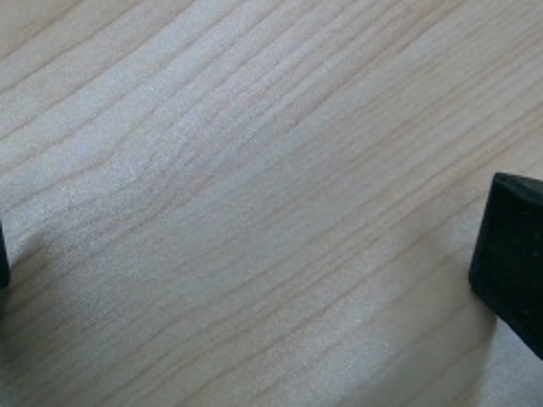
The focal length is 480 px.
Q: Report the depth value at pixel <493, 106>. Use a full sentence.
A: The camera is separated from pixel <493, 106> by 11.9cm.
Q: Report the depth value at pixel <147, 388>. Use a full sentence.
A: The camera is separated from pixel <147, 388> by 8.6cm.
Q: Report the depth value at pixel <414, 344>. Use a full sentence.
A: The camera is separated from pixel <414, 344> by 9.6cm.
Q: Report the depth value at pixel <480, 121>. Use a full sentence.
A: The camera is separated from pixel <480, 121> by 11.7cm.
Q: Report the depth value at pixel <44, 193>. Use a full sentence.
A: The camera is separated from pixel <44, 193> by 9.7cm.
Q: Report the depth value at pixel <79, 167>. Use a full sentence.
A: The camera is separated from pixel <79, 167> by 10.0cm.
